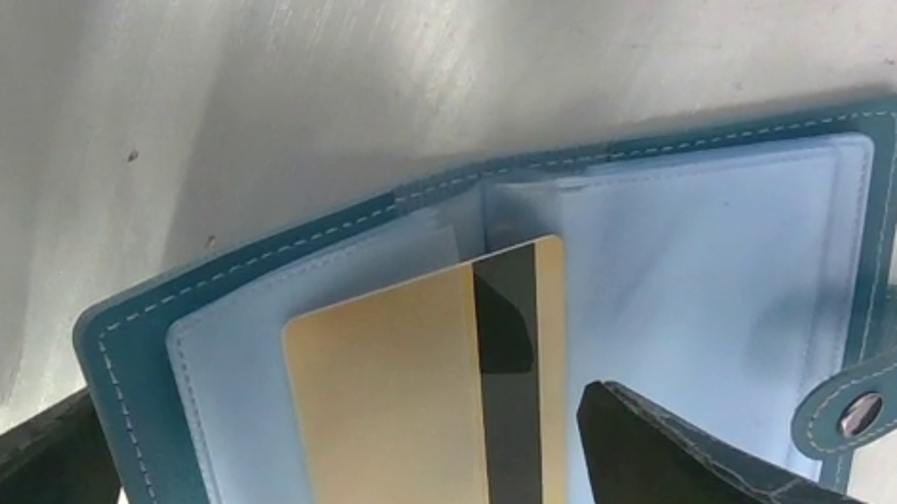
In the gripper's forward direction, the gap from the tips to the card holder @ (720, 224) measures 0.025 metres.
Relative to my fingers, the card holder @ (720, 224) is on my right.
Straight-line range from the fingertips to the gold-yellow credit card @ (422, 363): 0.017 metres.
